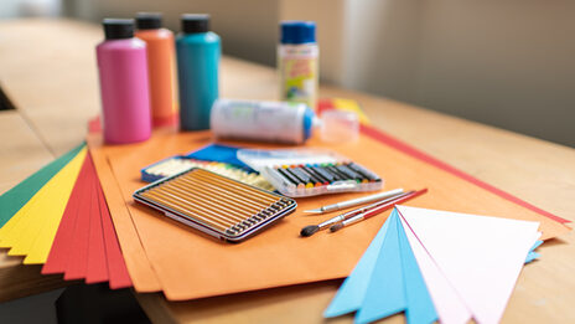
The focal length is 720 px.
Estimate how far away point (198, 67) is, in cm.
112.2
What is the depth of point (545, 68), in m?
1.279
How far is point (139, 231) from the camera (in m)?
0.818
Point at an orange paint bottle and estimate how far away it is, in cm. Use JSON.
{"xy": [159, 67], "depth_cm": 114.2}
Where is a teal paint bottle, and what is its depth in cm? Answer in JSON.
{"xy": [197, 71], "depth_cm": 112.3}
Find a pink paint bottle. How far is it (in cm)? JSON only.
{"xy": [123, 83], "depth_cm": 103.6}
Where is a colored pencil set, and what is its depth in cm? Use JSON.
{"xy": [216, 204], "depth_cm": 84.8}
